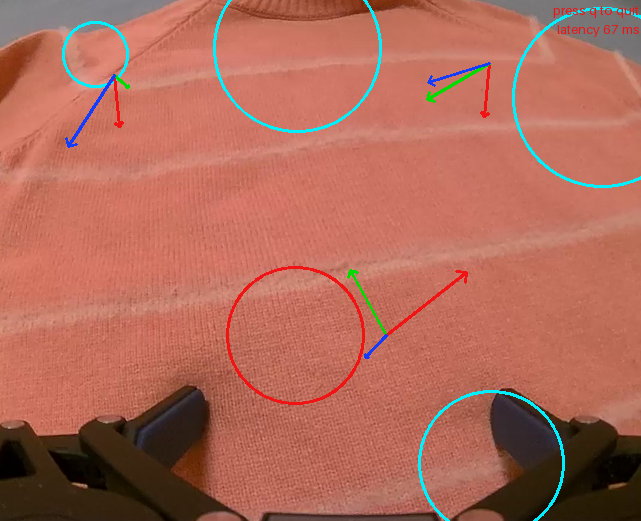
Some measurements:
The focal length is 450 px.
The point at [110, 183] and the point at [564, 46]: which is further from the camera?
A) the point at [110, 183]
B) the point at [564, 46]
B)
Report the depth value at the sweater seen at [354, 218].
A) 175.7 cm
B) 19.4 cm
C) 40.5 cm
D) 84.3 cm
B)
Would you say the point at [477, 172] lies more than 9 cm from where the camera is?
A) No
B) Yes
B)
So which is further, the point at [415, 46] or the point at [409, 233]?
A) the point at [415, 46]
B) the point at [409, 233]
A)
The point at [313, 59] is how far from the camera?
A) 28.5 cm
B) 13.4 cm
A)
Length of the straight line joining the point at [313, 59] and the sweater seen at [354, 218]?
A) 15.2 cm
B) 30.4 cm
A)
